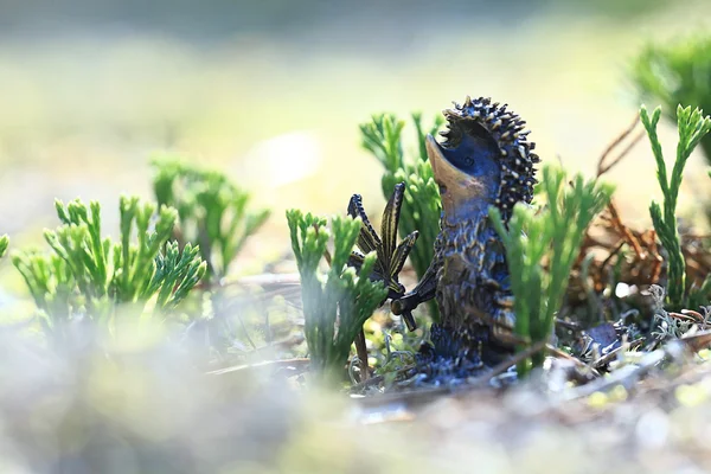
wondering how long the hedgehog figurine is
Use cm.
About 8.0 centimetres.

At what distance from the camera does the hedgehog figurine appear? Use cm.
About 35.7 centimetres.

